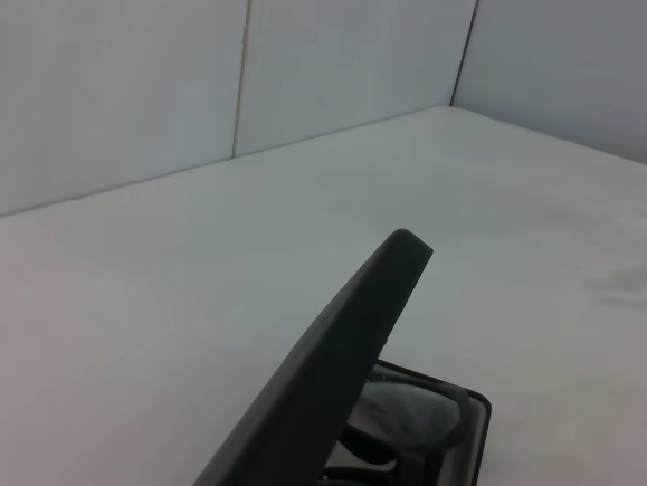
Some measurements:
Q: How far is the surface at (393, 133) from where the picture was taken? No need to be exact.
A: 68 cm.
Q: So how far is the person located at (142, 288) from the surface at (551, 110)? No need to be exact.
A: The camera can't see the person from here.
